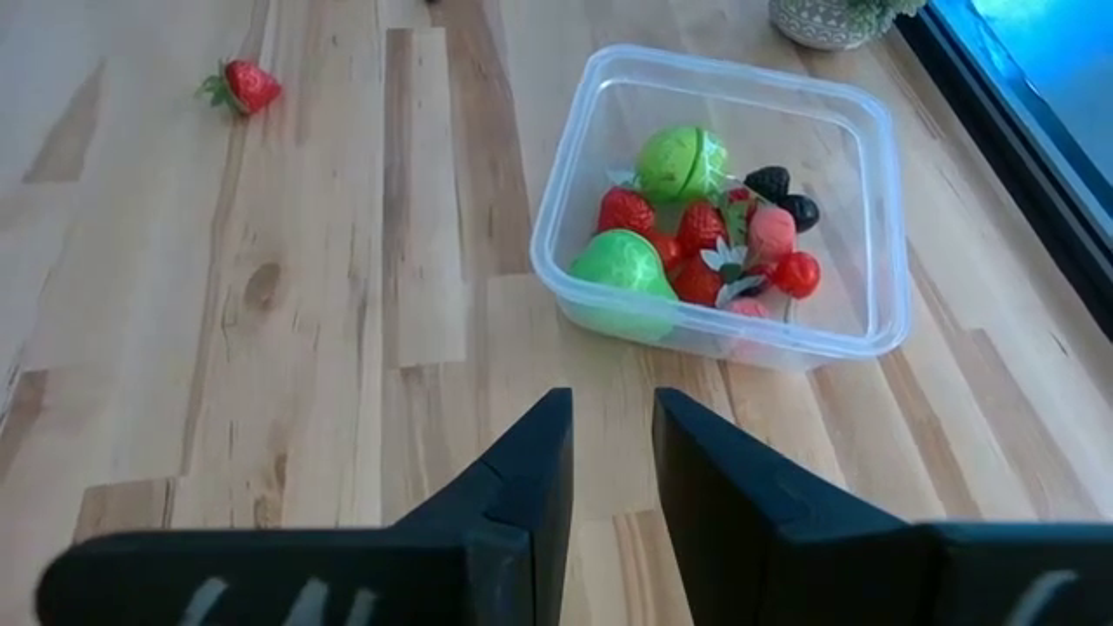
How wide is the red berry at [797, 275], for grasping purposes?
22 mm
